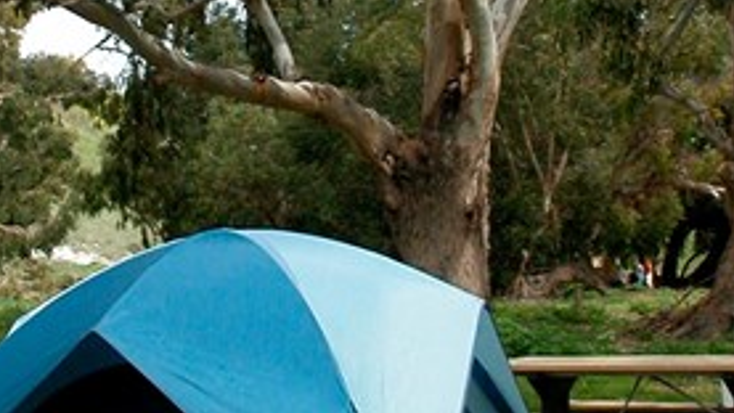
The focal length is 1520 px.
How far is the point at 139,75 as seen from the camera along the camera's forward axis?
18.7m

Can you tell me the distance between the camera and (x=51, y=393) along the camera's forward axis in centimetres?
566

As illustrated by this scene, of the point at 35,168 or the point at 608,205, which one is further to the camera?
the point at 35,168

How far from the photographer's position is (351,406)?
16.6ft

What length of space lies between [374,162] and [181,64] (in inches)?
93.3

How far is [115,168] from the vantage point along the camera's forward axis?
2493 cm

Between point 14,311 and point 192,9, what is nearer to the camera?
point 192,9

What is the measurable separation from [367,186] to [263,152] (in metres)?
2.48

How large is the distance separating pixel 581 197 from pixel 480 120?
52.4 ft

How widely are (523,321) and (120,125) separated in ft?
22.6

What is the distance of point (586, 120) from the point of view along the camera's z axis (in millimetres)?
30450

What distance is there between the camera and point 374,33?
28.5 m

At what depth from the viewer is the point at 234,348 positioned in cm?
529

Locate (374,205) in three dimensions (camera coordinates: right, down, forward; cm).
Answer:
(14, -2, 2895)

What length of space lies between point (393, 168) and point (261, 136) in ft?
47.5

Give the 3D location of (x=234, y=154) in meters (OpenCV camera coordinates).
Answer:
(-2.64, -1.03, 30.23)

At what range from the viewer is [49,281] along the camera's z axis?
3737 centimetres

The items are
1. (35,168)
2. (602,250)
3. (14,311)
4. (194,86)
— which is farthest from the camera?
(35,168)

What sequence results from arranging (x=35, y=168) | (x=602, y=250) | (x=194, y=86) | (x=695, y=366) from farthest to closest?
(x=35, y=168)
(x=602, y=250)
(x=194, y=86)
(x=695, y=366)

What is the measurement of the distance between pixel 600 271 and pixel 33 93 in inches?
704

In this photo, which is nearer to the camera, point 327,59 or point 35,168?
point 327,59

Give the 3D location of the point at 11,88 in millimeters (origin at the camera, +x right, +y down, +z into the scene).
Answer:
(-10353, -3448, 43972)

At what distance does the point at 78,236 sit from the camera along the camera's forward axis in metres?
58.1
